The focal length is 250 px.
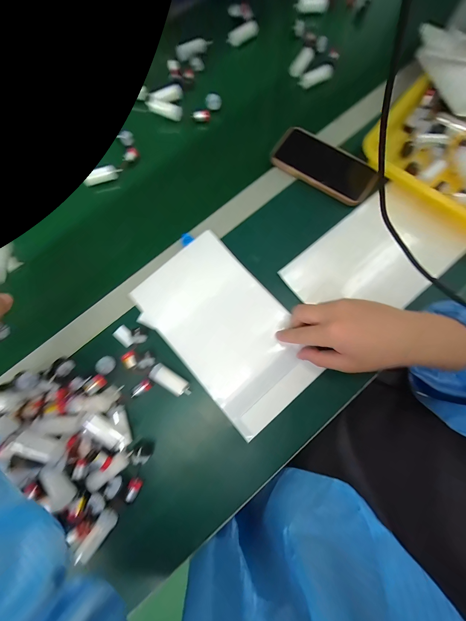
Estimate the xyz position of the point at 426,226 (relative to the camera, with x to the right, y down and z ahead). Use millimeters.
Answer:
(310, -135, 397)

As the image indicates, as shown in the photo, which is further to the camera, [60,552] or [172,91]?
[172,91]

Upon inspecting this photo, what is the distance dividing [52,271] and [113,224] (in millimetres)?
170

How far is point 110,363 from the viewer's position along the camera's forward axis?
334 millimetres

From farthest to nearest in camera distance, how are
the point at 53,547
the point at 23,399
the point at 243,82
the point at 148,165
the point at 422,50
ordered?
the point at 243,82 > the point at 148,165 > the point at 422,50 > the point at 23,399 > the point at 53,547

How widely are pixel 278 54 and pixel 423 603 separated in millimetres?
1090

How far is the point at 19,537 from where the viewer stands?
197 mm

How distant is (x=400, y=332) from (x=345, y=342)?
53mm

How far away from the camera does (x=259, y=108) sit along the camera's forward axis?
3.118ft

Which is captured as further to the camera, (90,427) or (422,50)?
(422,50)

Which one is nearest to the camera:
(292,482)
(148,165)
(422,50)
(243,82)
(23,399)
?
(292,482)

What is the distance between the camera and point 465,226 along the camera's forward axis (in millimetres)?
360

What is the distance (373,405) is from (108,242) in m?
0.627

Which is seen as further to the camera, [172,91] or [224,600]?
[172,91]

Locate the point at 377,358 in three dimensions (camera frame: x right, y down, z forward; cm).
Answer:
(15.3, 5.0, 26.1)

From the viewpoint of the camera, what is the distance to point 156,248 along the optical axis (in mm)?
623

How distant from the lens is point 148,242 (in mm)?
617

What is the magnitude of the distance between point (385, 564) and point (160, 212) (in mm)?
636

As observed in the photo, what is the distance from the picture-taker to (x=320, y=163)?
0.421 metres

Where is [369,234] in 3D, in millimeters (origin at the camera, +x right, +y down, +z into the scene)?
(200, -111, 362)

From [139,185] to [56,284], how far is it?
29.0 cm

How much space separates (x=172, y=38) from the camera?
0.866m

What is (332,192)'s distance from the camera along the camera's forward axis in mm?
389
